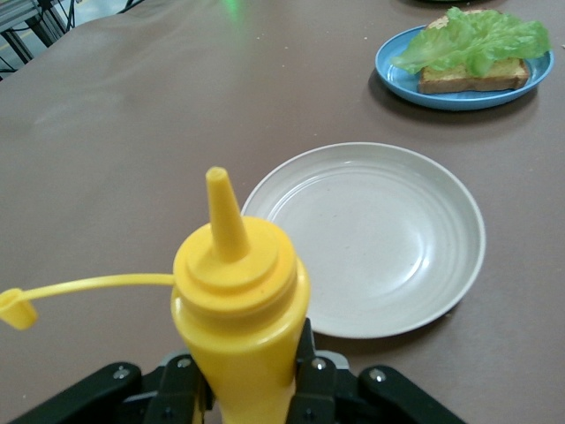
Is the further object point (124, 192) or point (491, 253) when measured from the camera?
point (124, 192)

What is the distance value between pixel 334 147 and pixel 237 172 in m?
0.11

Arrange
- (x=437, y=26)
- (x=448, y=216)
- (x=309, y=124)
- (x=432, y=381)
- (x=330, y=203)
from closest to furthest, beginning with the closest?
(x=432, y=381)
(x=448, y=216)
(x=330, y=203)
(x=309, y=124)
(x=437, y=26)

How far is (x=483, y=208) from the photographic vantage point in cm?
30.4

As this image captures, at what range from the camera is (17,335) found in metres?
0.30

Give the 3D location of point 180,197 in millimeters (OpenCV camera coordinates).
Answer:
(-114, -18, 375)

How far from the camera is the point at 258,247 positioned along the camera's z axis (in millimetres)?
102

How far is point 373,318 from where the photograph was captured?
24.5 cm

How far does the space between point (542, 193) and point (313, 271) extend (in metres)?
0.22

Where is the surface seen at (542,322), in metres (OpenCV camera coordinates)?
(0.179, 0.076, 0.236)

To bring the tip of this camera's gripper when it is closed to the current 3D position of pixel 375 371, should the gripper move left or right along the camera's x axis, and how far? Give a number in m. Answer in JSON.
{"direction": "right", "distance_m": 0.040}

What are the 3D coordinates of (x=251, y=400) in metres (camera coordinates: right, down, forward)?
(-0.012, 0.067, 0.122)

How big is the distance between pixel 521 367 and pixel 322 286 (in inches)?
5.54

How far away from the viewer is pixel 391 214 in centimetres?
30.8

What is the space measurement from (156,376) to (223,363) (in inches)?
1.28

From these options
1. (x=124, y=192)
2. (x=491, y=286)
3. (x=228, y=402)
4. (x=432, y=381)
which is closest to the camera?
(x=228, y=402)

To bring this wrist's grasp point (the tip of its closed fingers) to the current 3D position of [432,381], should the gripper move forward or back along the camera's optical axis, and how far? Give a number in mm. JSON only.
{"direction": "forward", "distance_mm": 59}

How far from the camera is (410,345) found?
9.45 inches

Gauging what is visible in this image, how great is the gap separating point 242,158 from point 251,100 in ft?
0.41

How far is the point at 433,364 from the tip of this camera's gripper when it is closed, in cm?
13.6

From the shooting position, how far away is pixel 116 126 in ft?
1.62

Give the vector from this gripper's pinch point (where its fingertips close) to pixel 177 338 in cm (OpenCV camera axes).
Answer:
(-7.4, 4.0, 10.7)

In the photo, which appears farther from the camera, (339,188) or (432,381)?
(339,188)

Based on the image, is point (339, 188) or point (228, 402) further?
point (339, 188)

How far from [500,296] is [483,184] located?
0.12m

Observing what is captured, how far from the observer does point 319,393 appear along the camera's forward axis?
3.90 inches

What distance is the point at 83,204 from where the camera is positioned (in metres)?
0.39
